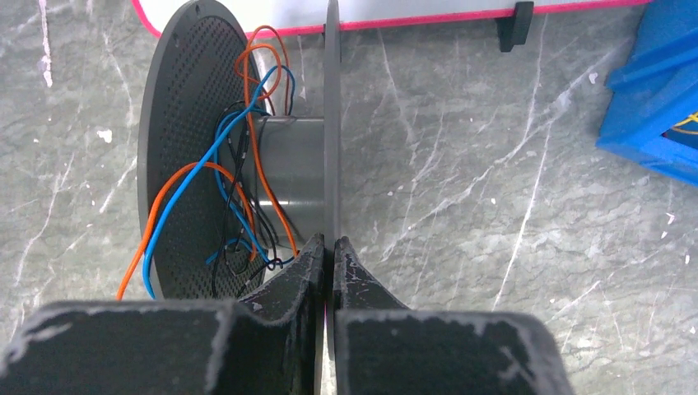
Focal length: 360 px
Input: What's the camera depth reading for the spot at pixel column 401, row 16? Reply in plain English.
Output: In this image, the depth of the spot at pixel column 401, row 16 is roughly 28.2 centimeters.
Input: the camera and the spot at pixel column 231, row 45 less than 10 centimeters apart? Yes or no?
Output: No.
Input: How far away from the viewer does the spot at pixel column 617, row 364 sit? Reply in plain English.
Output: Looking through the camera, the spot at pixel column 617, row 364 is about 32.7 centimeters away.
